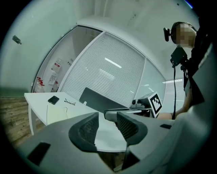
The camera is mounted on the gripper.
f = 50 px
depth of the surface at <143, 58> (millimetres): 1083
distance the surface at <145, 82> to the surface at <126, 91> (millimetres): 552
distance between the surface at <104, 60> and the surface at <143, 58> (millimetres): 1057
